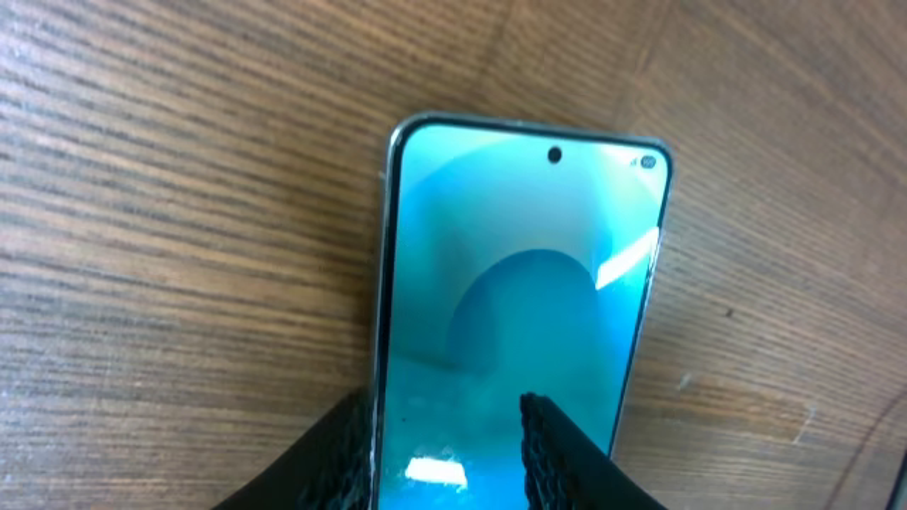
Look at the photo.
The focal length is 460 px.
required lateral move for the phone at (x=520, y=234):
right
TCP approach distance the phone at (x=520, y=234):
0.8 inches
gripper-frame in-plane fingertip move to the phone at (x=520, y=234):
0.6 inches right; 1.3 inches up
